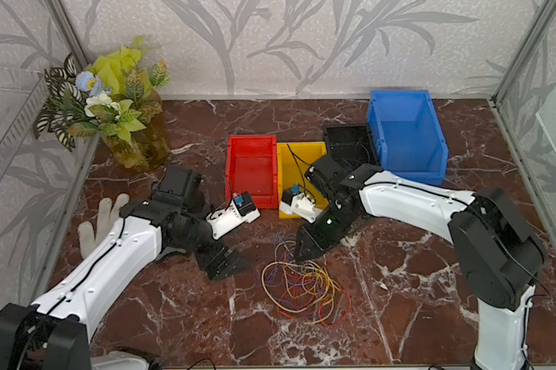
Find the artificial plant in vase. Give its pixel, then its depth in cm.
(112, 98), 91.5 cm
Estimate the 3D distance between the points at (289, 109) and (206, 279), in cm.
52.6
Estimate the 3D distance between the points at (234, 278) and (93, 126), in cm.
45.0
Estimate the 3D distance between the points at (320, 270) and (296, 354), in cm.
16.3
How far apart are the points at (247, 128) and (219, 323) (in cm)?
51.3
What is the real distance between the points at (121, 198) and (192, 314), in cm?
34.0
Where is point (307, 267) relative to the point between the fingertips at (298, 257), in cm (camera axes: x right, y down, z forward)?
1.8, 1.4, -2.0
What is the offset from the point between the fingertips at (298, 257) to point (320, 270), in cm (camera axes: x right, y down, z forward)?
4.6, 2.2, -1.2
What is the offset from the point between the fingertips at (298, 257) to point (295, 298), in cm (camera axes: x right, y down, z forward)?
-0.8, 7.9, -1.8
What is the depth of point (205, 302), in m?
0.862
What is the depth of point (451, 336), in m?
0.819
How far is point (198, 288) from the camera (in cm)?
87.9
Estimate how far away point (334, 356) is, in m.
0.796
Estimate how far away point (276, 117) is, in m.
1.191
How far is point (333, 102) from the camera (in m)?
1.231
